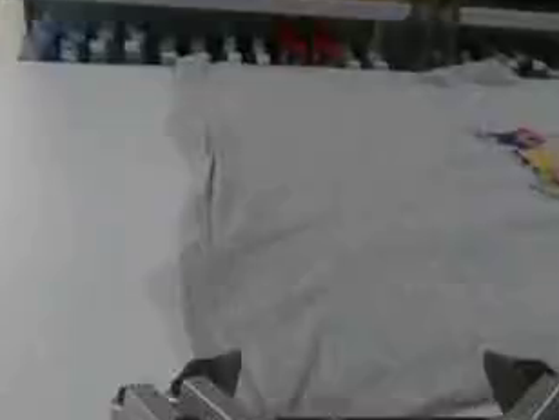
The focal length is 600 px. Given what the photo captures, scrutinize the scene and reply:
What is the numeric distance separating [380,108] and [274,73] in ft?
0.414

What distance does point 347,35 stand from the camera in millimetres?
1570

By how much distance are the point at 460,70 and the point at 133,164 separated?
41.3cm

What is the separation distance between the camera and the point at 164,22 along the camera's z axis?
5.037 feet

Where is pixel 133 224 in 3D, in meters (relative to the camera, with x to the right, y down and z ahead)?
(-0.086, 0.009, 0.364)

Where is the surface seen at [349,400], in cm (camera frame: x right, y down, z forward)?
(3.0, 8.0, 24.9)

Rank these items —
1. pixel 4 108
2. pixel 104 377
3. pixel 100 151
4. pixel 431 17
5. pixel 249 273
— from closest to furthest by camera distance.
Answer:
pixel 104 377, pixel 249 273, pixel 100 151, pixel 4 108, pixel 431 17

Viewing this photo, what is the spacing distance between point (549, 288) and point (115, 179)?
28.4 cm

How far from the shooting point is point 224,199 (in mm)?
397

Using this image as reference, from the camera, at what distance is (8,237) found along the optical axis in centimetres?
34.6

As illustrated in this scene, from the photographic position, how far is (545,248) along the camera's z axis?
0.369m

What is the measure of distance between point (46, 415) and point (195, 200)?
17.9 centimetres

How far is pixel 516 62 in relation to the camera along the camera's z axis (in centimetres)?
149.5

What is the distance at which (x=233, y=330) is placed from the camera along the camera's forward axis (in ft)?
0.925

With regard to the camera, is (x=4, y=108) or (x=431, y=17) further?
(x=431, y=17)

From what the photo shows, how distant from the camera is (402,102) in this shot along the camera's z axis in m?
0.583

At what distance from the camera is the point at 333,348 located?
275mm

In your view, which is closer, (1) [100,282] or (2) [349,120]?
(1) [100,282]

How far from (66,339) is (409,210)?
228mm

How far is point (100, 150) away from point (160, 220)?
0.111m

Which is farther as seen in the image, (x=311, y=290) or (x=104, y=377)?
(x=311, y=290)

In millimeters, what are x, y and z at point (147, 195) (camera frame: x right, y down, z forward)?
(-84, -9, 396)

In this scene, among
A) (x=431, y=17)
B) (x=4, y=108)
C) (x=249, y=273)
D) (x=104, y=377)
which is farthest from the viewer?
(x=431, y=17)
